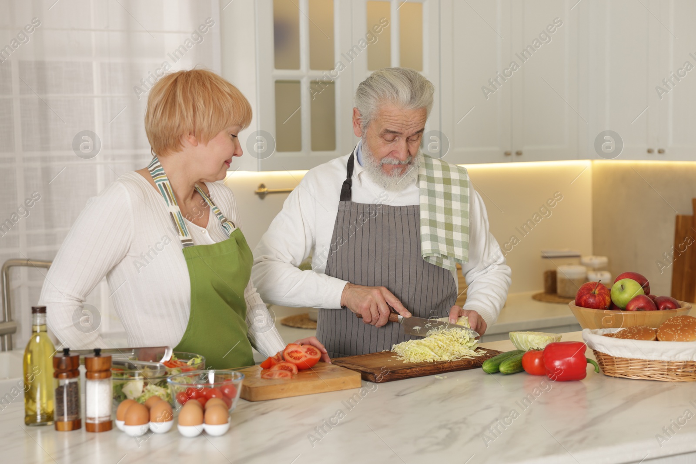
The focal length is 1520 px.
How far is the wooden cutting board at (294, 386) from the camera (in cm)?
348.9
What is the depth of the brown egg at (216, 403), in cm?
320.8
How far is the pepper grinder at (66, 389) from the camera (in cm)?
321.4
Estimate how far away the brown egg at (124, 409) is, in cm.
320.5
